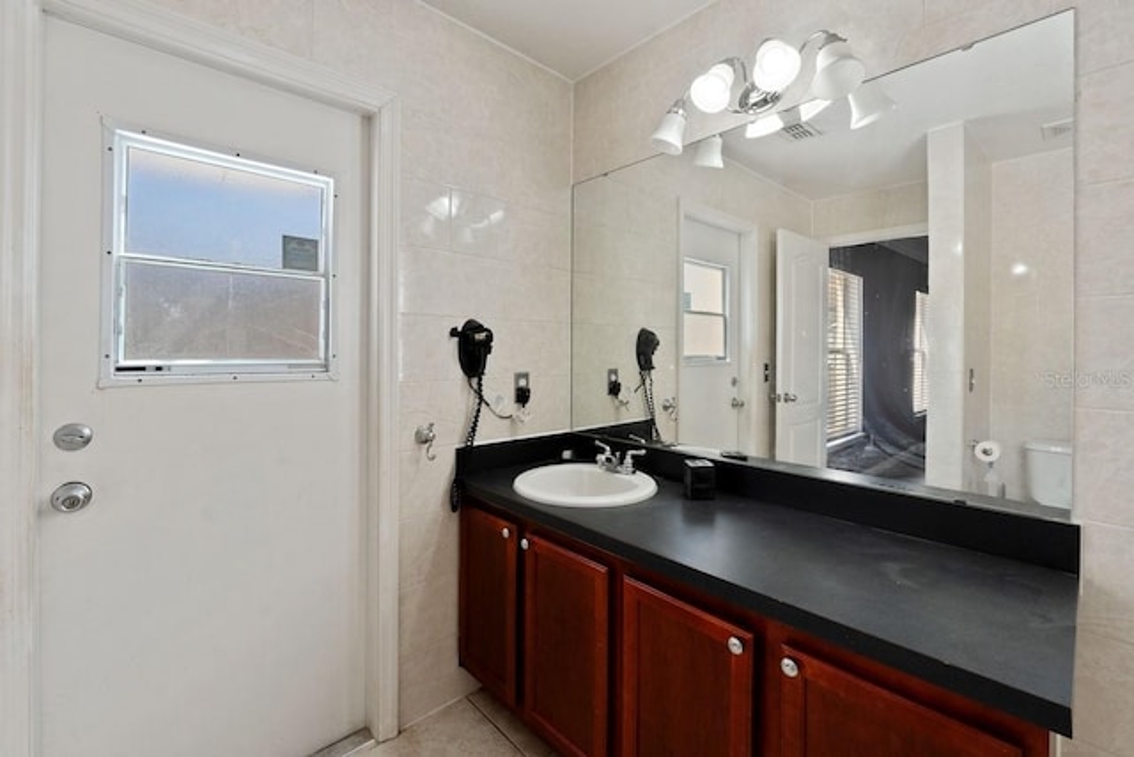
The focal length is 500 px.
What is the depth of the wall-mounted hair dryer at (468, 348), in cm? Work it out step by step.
Opposite edges: (471, 318), (471, 379)
Actual span ≈ 21.9 cm
Apparent span = 379 - 318 = 61 px
Depth = focal length × actual span / apparent span = 500 × 21.9 / 61 = 179.5 cm
